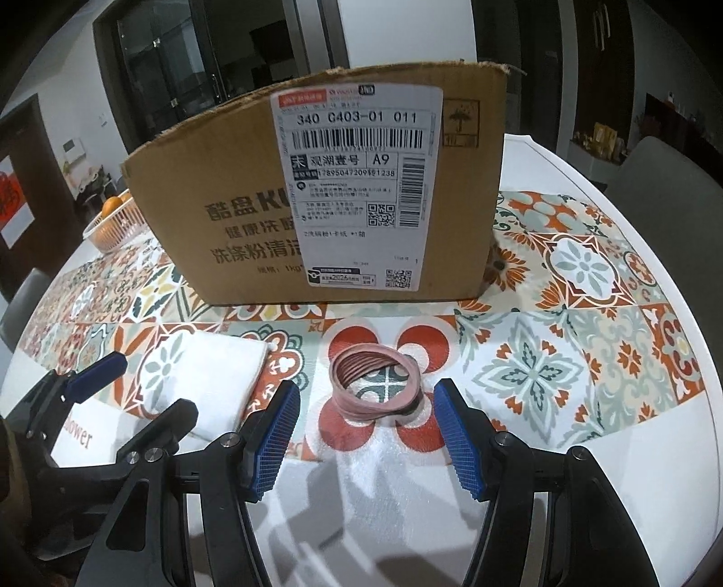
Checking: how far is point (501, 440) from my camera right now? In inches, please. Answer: about 3 inches
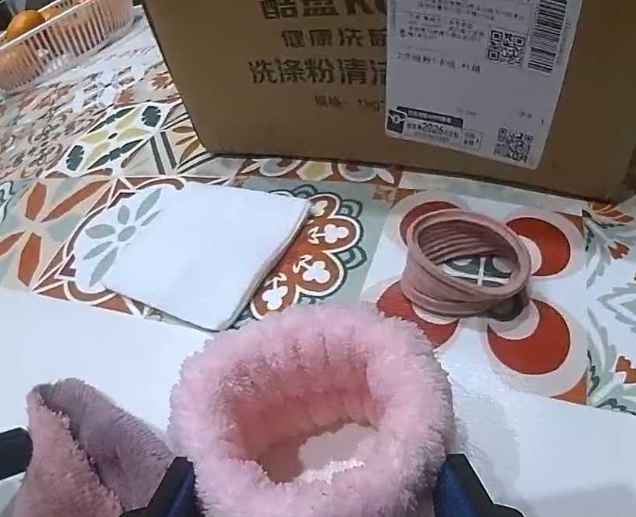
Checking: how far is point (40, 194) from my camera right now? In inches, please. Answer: about 12 inches
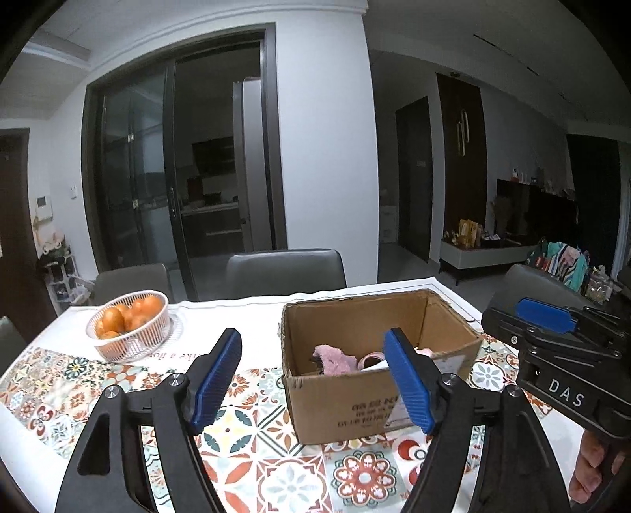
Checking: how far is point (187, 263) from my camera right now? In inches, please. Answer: about 61 inches
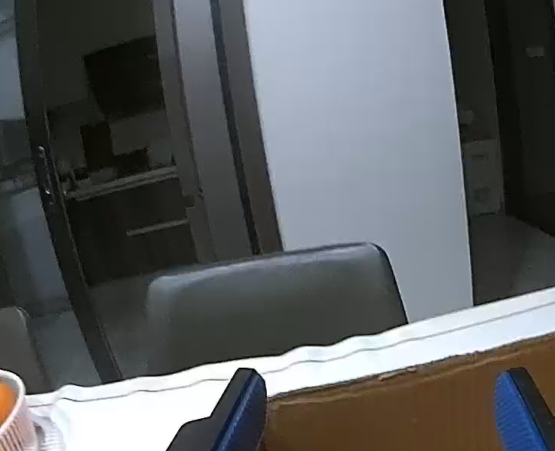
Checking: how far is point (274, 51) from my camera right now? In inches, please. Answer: about 51 inches
